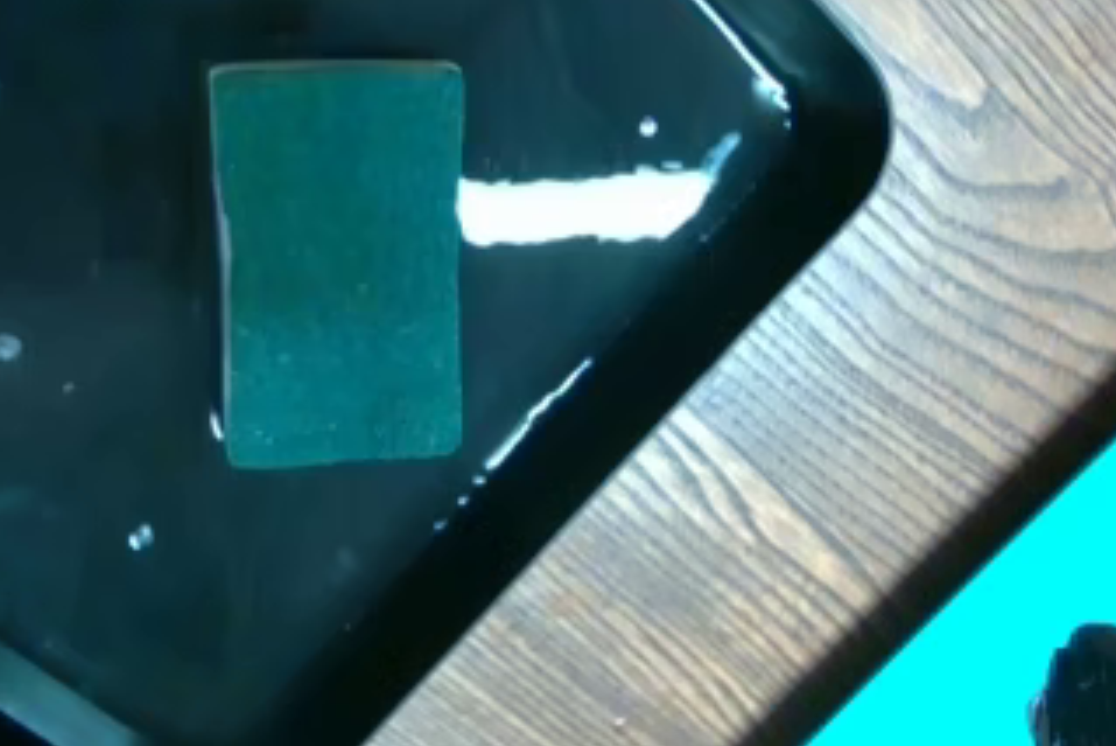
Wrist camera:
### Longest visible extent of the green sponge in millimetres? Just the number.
91

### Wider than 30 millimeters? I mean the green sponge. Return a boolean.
True

